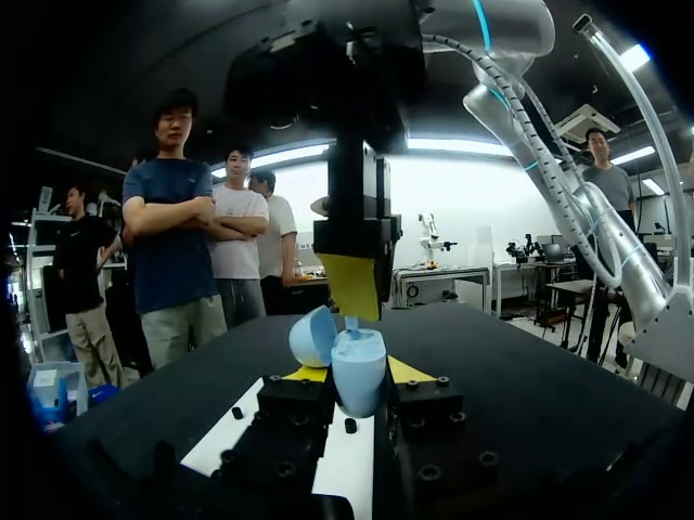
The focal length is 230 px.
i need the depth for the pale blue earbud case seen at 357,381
9.3 cm.

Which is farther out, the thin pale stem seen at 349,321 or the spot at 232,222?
The spot at 232,222.

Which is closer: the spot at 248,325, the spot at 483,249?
The spot at 248,325.

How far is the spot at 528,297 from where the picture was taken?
300.9 cm.

